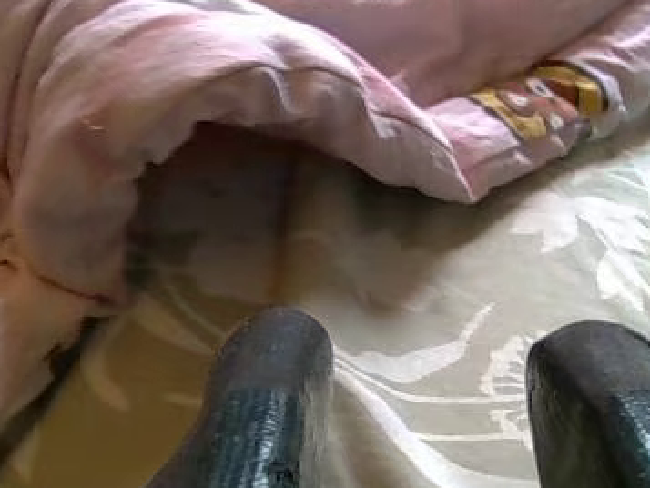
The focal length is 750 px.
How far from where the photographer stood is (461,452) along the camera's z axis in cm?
24.9

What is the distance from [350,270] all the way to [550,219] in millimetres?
106

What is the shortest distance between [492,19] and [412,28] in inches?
1.69

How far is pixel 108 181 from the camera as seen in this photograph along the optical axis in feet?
0.770

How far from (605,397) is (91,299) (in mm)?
217

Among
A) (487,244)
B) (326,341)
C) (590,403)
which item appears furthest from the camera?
(487,244)

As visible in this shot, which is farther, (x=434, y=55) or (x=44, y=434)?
(x=434, y=55)

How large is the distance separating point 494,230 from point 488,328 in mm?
55

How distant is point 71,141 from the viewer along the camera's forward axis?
0.751 ft

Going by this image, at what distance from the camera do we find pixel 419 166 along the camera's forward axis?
0.292 metres

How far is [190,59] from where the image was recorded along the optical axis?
22.3 centimetres

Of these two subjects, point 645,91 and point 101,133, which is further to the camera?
point 645,91

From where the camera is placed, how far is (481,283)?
305 millimetres

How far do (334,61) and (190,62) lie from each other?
0.049m

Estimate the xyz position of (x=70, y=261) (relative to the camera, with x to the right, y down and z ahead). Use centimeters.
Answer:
(-8.5, 0.6, 25.0)

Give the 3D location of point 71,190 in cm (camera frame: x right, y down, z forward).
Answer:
(-7.9, -1.6, 23.6)

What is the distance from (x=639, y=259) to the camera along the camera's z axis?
321 mm

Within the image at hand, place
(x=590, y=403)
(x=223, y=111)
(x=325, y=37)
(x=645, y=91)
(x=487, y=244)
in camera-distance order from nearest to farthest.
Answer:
(x=590, y=403) < (x=223, y=111) < (x=325, y=37) < (x=487, y=244) < (x=645, y=91)

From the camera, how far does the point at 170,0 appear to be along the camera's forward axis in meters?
0.242

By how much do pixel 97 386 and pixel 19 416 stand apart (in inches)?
1.03

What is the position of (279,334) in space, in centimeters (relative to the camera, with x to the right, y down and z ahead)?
(-0.6, 1.1, 9.2)

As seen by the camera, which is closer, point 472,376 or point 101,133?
point 101,133

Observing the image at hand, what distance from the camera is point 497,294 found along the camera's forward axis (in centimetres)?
30.2
